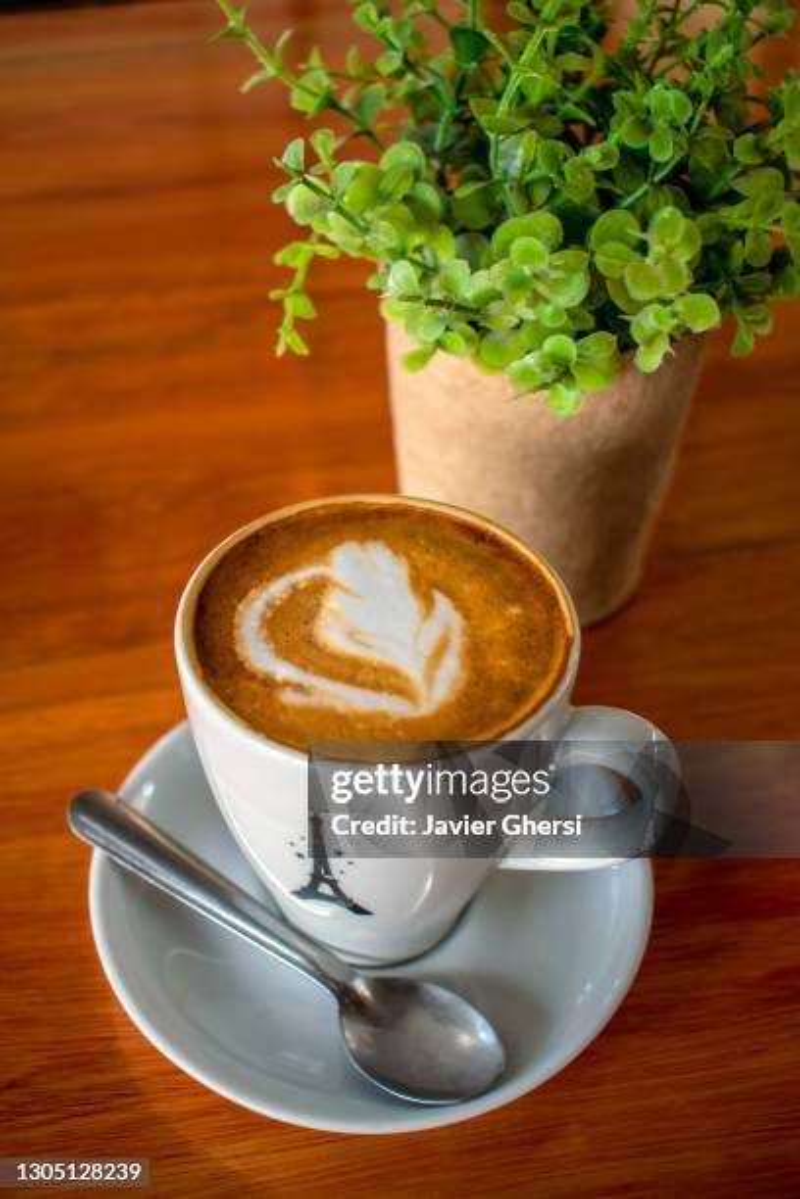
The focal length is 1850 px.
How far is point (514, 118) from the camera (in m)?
0.44
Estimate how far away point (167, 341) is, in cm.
63.3
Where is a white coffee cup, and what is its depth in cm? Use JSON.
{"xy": [281, 794], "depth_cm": 41.8}
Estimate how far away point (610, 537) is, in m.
0.52
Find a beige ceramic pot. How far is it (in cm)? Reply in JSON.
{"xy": [548, 461], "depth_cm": 48.9}
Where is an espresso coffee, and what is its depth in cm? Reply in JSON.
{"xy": [379, 627], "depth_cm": 44.1}
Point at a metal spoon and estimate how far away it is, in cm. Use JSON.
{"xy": [371, 1007], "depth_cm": 44.0}
